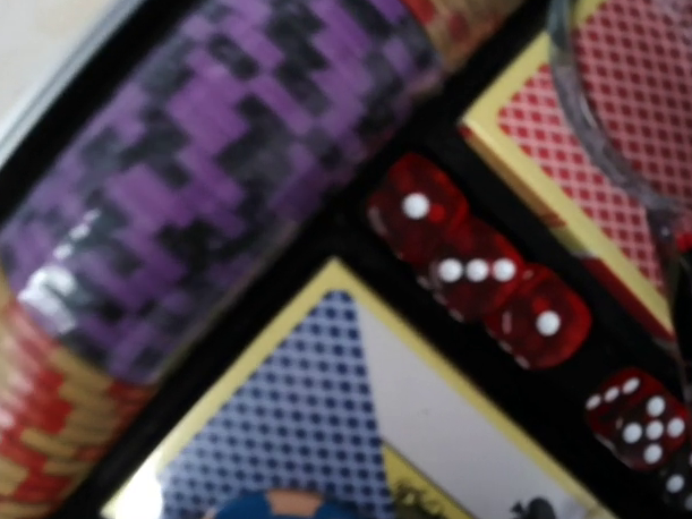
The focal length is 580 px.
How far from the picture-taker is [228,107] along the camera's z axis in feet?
0.252

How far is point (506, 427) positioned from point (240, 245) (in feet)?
0.184

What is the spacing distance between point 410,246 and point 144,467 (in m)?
0.062

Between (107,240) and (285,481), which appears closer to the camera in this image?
(107,240)

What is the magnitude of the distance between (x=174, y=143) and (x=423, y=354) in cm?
5.3

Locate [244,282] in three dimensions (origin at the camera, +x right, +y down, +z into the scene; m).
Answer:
(-0.016, 0.004, 0.090)

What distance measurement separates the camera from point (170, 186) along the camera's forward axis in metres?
0.077

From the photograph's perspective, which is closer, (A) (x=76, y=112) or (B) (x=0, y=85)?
(A) (x=76, y=112)

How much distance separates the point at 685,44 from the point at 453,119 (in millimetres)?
45

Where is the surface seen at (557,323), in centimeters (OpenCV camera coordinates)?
(3.9, 1.2, 10.1)

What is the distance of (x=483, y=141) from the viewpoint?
0.320 feet

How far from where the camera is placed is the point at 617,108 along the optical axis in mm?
93

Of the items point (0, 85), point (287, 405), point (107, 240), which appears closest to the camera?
point (107, 240)

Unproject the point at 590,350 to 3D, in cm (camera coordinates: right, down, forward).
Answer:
(4.8, 1.8, 10.7)

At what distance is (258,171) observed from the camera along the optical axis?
80 mm

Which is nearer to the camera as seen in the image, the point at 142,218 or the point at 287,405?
the point at 142,218

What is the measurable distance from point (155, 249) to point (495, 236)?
0.058 meters

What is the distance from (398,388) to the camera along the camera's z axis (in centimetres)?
9.7

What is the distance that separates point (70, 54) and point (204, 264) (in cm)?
4.3

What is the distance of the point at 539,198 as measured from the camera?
9.9cm

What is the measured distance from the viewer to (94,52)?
0.088 m

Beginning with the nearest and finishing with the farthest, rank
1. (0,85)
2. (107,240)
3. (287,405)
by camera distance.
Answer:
(107,240) → (287,405) → (0,85)

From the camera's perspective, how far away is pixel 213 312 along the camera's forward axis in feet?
0.291
